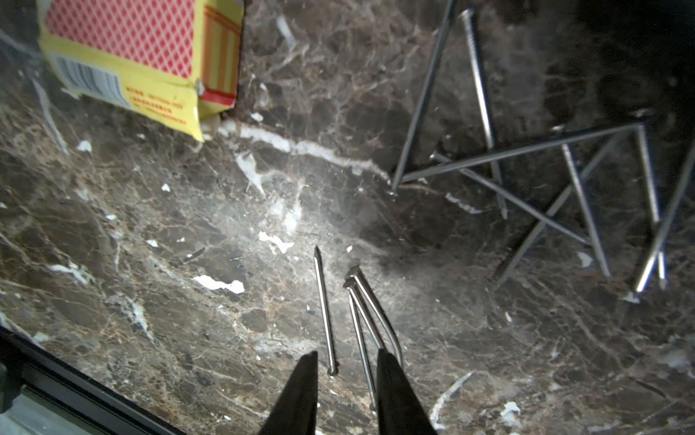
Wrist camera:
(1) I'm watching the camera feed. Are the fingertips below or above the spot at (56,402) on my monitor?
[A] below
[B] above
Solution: B
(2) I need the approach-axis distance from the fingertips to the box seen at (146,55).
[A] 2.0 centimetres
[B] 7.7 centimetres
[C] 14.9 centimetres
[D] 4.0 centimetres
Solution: D
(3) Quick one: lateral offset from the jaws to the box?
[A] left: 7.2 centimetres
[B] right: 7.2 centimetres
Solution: A
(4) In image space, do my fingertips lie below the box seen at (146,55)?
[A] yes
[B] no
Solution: A
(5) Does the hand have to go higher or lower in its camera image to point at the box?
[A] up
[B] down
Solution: A
